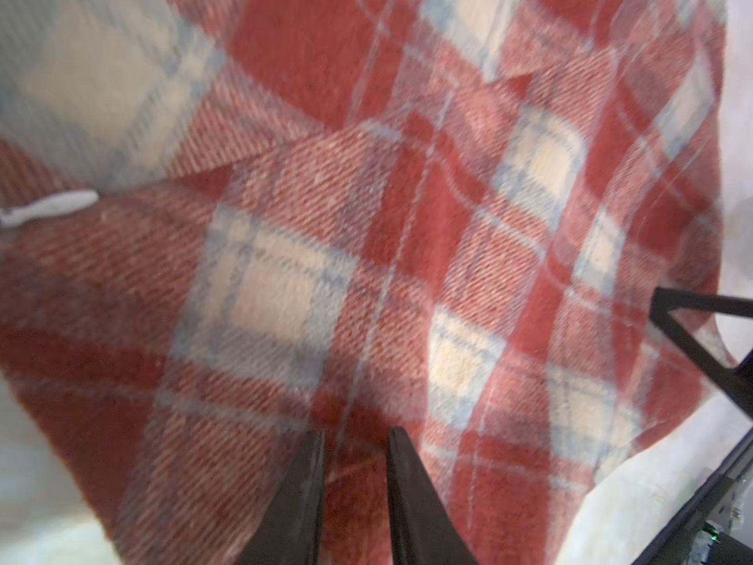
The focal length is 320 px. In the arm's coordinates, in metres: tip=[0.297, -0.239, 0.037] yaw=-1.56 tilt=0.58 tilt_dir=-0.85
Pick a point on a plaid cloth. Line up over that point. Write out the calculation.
Plaid cloth: at (412, 216)
Where the gripper would land: (336, 433)
Offset right in the picture ≈ 0.029 m
Offset up in the picture ≈ 0.066 m
Picture right, in the arm's axes = (cos(yaw), sin(yaw)) = (cos(-1.56), sin(-1.56)) = (0.011, -1.000)
Picture up, in the arm's axes = (-sin(yaw), cos(yaw)) = (1.000, 0.011)
Move = offset right × picture right + offset up × picture up = 0.029 × (0.011, -1.000) + 0.066 × (1.000, 0.011) = (0.066, -0.028) m
Target = tip + move = (0.297, -0.239) + (0.066, -0.028) = (0.363, -0.267) m
Distance to move = √(0.066² + (-0.028)²) = 0.072 m
Lined up already (within 0.02 m)? 0.072 ≥ 0.02, so no
